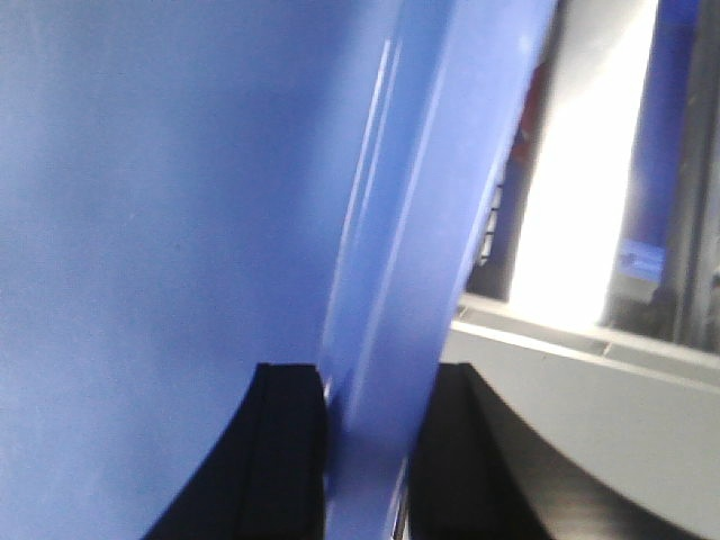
- Kindly provide the distance between the point at column 101, row 267 and the point at column 37, row 147. Use millimeters.
- About 41 millimeters
- Say whether the point at column 101, row 267 is located less than 97 millimeters from the camera that shot this. (Y/N)
- N
- What's the z-distance of the point at column 404, row 275 from the camera (millimeters)?
- About 83 millimeters
- quick q: the point at column 282, row 188 under 80 millimeters from the cam? (Y/N)
- N
- How far back from the lens is the point at column 561, row 146 (millimeters)?
- About 215 millimeters
- I need to know which is nearer the camera, the point at column 687, row 255 or the point at column 37, row 147.
- The point at column 37, row 147
- In this picture, how far from the camera is the point at column 317, row 169 (millimeters)?
- About 183 millimeters
- Measure how far the point at column 561, row 146 and the point at column 404, row 275 are from each other. Use millimeters.
- About 156 millimeters
